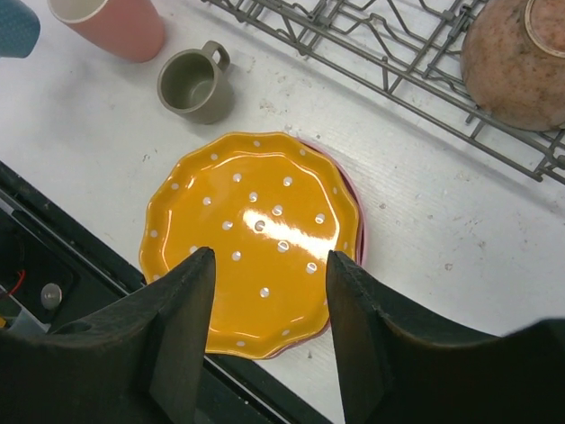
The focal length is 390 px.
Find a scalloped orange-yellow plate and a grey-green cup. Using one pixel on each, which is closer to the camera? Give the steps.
Scalloped orange-yellow plate: pixel (252, 199), depth ~ 35.5 cm
Grey-green cup: pixel (185, 73), depth ~ 41.0 cm
Compare the depths: 35.5 < 41.0
Answer: scalloped orange-yellow plate
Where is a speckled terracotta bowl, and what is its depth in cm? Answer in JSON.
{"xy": [556, 43], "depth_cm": 27.6}
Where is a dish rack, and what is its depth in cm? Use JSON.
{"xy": [384, 37], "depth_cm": 38.6}
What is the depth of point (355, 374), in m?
0.095
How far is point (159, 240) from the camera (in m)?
0.363
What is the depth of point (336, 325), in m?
0.119
